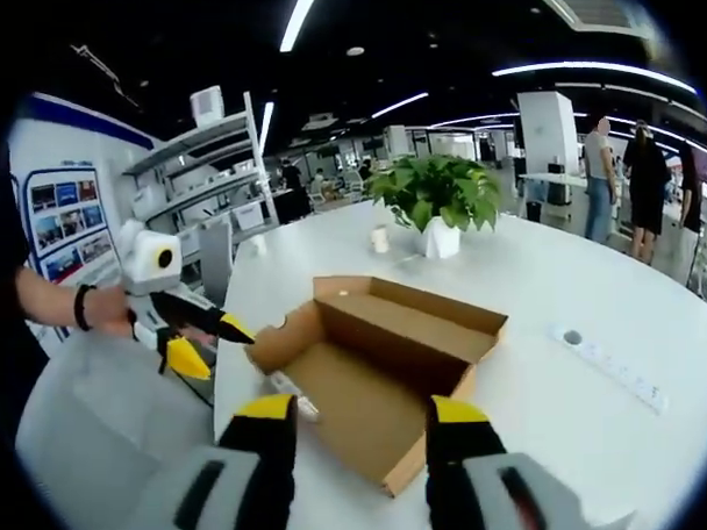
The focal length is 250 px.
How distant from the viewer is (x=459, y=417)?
0.259 ft

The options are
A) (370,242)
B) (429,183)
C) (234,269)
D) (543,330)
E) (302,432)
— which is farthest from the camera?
(234,269)

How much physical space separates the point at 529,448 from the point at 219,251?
1.327m

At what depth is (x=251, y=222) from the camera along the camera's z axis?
216.3 cm

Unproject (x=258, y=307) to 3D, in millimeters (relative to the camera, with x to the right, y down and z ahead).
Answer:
(-257, 112, 621)

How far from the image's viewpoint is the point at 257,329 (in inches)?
20.67

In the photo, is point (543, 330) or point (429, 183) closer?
point (543, 330)

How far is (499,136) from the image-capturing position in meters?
4.584

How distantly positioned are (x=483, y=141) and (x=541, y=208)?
287.1 cm

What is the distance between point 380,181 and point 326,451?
2.048 ft

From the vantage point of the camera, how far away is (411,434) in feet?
0.779

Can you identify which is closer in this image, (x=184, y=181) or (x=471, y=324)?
(x=471, y=324)

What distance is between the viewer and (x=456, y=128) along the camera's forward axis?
16.715 feet

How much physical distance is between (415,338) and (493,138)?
21.059 ft

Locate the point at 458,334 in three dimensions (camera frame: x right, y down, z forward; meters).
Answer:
(0.157, 0.101, 0.330)

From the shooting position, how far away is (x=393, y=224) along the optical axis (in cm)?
108.8

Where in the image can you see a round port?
[573,337]

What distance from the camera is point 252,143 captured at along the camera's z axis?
1.941m
